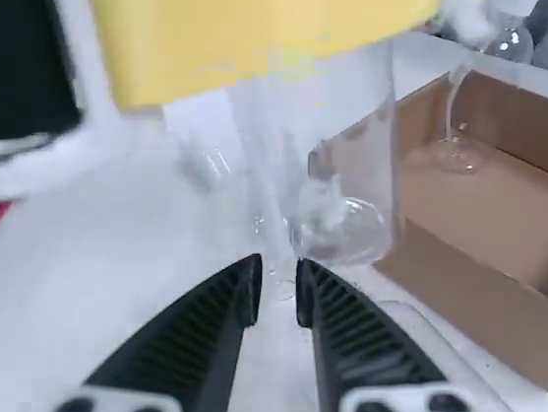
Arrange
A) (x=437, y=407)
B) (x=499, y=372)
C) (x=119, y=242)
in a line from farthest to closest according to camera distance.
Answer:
(x=119, y=242), (x=499, y=372), (x=437, y=407)

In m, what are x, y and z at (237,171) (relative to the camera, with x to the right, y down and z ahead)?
(-0.025, -0.024, 0.311)

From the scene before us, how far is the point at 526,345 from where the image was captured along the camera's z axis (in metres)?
0.195

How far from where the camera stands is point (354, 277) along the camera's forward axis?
25.1 centimetres

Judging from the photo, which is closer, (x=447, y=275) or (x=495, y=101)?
(x=447, y=275)

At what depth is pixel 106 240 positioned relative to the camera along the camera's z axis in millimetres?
271

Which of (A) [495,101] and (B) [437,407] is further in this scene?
(A) [495,101]

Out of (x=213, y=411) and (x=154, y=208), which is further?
(x=154, y=208)

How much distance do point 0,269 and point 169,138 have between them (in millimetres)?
140

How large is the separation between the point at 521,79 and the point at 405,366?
0.403 meters

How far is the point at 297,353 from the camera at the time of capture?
218mm

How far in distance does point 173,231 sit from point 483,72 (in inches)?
9.12

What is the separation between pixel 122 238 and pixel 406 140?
0.204 metres

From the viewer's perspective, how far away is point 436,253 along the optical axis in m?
0.209

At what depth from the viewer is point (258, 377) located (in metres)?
0.211

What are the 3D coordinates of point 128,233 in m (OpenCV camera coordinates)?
(-0.088, 0.016, 0.275)

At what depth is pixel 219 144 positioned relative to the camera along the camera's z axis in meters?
0.332

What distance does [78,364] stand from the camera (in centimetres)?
22.5

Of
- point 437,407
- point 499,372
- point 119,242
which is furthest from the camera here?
point 119,242

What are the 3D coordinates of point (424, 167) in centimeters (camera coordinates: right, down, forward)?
(10.8, -2.8, 31.2)

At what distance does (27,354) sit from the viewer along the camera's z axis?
23.1 cm

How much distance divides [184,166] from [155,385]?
0.804 feet
